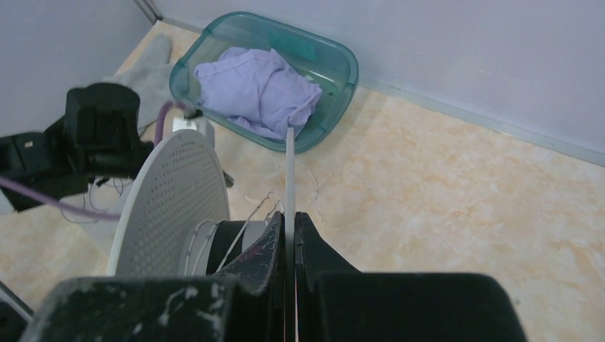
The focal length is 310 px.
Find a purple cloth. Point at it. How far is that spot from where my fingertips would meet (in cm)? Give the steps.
Where the fingertips would meet: pixel (294, 215), depth ~ 14.9 cm
Purple cloth: pixel (257, 92), depth ~ 57.7 cm
Forward = object depth - fingertip depth = 57.7 - 14.9 = 42.8 cm
Right of the fingertips ~ -8.1 cm
Down from the fingertips ~ -17.2 cm
Total distance = sqrt(forward**2 + right**2 + down**2) = sqrt(42.8**2 + (-8.1)**2 + (-17.2)**2) = 46.8 cm
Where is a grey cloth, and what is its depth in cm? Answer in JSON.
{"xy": [145, 78], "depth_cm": 74.4}
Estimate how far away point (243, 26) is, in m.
0.692
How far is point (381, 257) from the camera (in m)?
0.517
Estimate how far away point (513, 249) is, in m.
0.485
